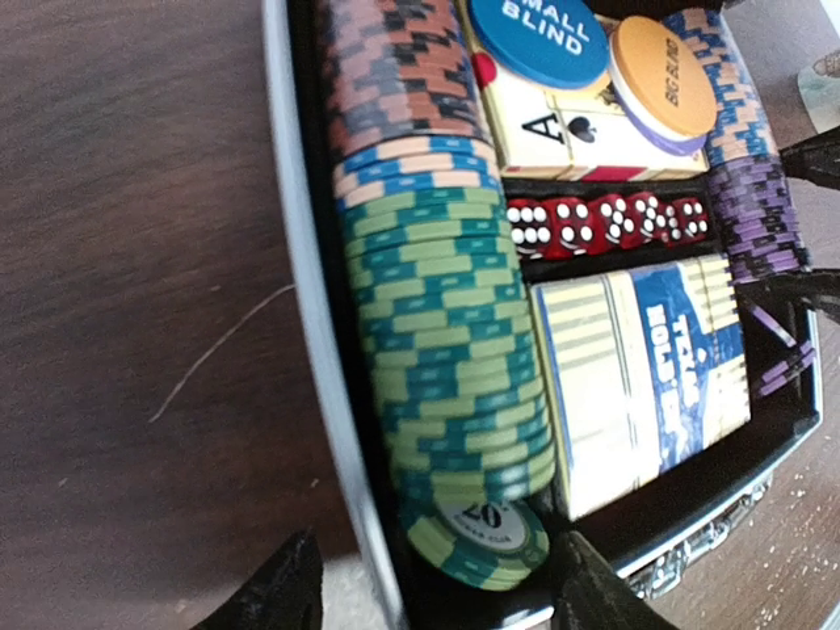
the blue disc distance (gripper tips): 14 cm.
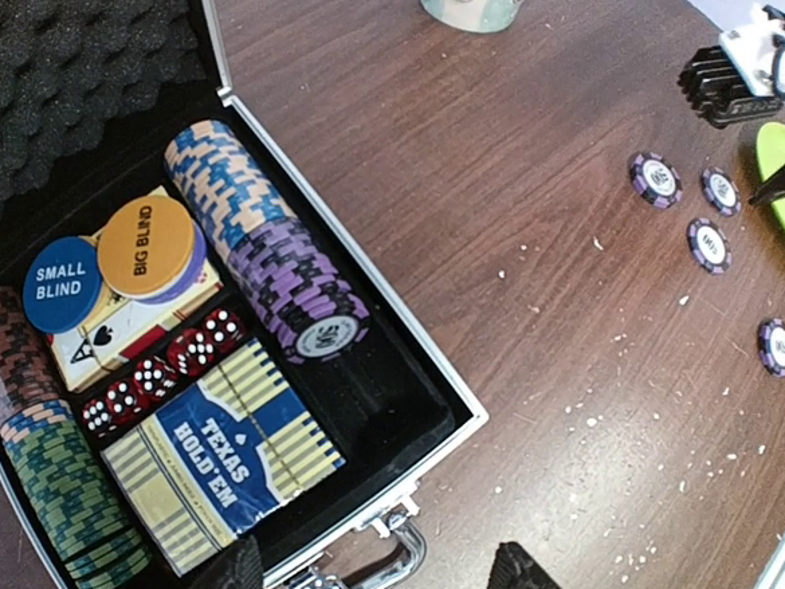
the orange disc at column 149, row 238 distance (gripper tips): 16 cm.
